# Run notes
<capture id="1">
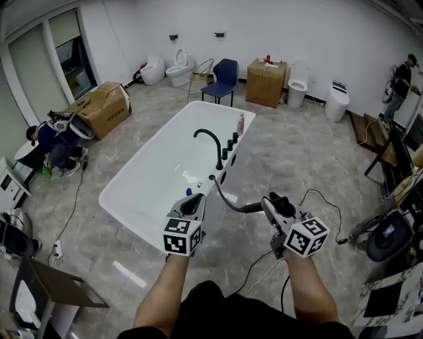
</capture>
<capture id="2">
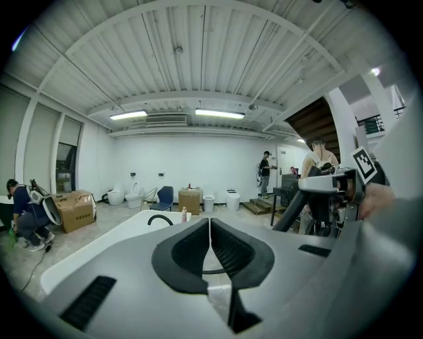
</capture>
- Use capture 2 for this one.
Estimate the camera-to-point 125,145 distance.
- approximately 313 cm
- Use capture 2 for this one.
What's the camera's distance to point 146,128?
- approximately 280 cm
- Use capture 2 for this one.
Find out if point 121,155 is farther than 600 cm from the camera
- no
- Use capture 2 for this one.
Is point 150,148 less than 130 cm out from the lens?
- no
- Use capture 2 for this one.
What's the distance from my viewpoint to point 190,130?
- approximately 298 cm
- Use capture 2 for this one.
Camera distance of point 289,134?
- approximately 301 cm
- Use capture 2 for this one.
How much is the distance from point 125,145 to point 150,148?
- approximately 114 cm
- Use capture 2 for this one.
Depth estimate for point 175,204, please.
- approximately 325 cm
